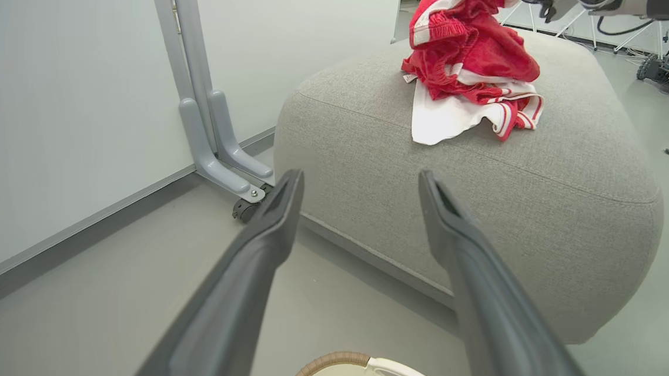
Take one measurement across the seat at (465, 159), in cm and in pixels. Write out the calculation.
Actual size ~ 51.0 cm
Endpoints: (286, 101), (663, 223)
Size in pixels = sqrt((663 - 286)**2 + (223 - 101)**2) = 396 px
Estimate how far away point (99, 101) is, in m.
0.47
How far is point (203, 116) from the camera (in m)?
0.65
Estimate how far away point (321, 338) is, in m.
0.46
